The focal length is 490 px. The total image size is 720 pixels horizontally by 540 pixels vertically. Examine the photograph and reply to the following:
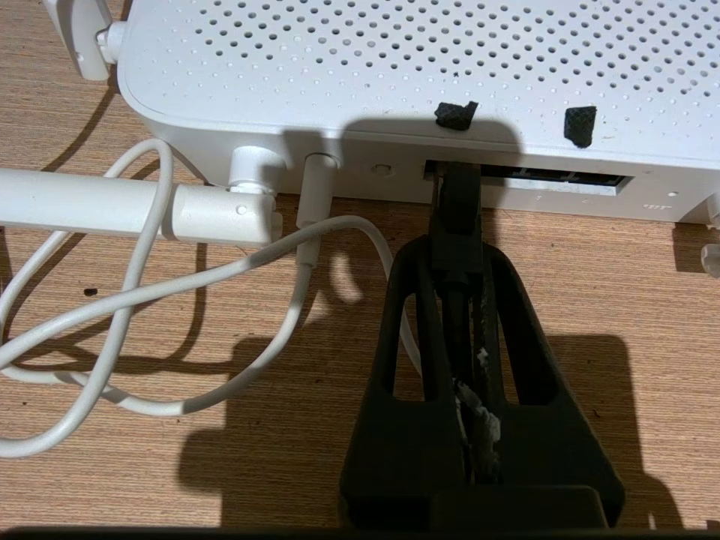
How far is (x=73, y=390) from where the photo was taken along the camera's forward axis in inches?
5.38

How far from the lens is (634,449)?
4.87 inches

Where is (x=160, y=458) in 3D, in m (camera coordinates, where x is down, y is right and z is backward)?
(0.049, -0.051, -0.129)

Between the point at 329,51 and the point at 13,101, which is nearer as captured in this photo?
the point at 329,51

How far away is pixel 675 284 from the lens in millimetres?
137

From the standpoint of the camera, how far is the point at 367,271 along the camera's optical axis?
141 mm

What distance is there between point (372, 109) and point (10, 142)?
0.12m

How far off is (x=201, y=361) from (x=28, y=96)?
10.4cm

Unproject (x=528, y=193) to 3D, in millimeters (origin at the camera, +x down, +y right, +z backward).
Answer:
(-21, 47, -131)

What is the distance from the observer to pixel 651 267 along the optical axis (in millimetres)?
138

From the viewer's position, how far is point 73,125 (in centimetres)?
15.9

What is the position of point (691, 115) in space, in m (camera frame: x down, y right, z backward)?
(-0.038, 0.081, -0.110)

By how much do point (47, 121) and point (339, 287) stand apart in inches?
4.18

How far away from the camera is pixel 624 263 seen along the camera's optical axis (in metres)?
0.14

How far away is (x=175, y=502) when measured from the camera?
12.6cm

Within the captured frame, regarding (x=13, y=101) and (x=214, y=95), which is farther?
(x=13, y=101)

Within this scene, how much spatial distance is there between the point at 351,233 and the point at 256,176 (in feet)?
0.11

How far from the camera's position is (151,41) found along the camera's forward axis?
122 mm

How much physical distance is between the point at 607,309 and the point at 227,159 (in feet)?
0.37

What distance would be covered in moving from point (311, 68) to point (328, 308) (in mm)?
63
